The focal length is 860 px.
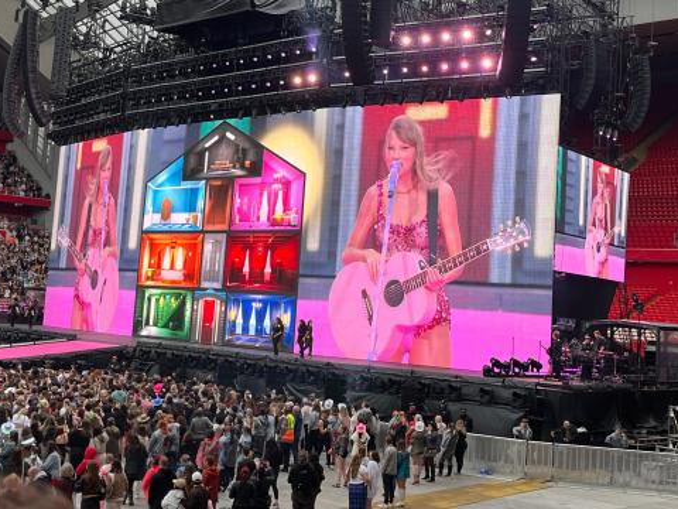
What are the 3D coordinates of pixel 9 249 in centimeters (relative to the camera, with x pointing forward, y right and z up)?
(5295, -2036, 30)

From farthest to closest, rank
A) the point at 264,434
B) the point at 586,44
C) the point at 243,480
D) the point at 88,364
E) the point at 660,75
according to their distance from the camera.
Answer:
the point at 660,75 > the point at 88,364 > the point at 586,44 > the point at 264,434 > the point at 243,480

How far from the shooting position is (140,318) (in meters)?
37.5

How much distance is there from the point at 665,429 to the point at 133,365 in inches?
737

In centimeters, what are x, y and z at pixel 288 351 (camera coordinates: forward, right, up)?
(3211, -188, -363)

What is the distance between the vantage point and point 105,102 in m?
40.4

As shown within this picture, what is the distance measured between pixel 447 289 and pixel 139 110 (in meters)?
17.4

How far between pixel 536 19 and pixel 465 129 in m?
4.24

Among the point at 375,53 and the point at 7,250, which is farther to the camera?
the point at 7,250

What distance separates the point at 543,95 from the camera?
1063 inches

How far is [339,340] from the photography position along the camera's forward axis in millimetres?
30532

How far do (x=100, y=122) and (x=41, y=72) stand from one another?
14912 millimetres

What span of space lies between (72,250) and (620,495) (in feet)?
105

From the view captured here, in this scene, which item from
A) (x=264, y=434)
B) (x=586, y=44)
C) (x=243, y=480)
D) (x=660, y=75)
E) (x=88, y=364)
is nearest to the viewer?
(x=243, y=480)

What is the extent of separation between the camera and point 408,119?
1172 inches

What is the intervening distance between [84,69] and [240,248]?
15.2m

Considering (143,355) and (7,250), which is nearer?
(143,355)

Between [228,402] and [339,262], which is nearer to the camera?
[228,402]

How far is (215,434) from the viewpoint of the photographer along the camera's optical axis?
15281 mm

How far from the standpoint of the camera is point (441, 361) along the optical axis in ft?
91.0

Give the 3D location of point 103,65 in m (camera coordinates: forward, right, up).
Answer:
(40.70, -11.17, 8.96)

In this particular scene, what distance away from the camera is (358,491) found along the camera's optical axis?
1351cm

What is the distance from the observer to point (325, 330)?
3104cm
